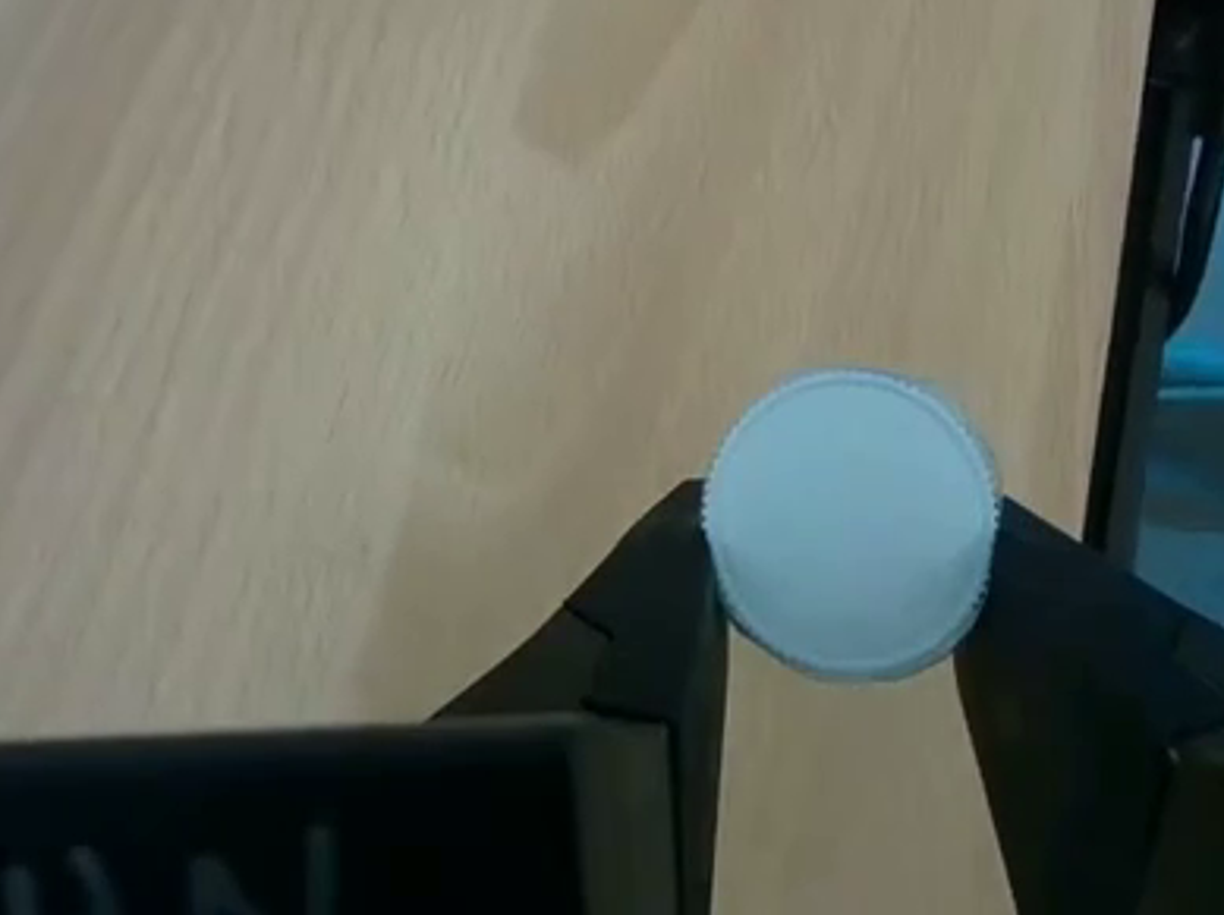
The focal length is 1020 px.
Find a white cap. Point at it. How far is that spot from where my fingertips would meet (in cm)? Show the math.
Where the fingertips would meet: at (846, 544), depth ≈ 11.0 cm
White cap: at (851, 501), depth ≈ 9.3 cm
Forward = object depth - fingertip depth = 9.3 - 11.0 = -1.7 cm
Right of the fingertips ≈ -0.1 cm
Down from the fingertips ≈ -0.7 cm
Straight-line distance = sqrt(forward^2 + right^2 + down^2) = sqrt((-1.7)^2 + (-0.1)^2 + (-0.7)^2) = 1.8 cm
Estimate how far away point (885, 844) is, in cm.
15.3
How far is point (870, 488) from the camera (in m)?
0.093
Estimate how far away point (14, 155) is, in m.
0.161
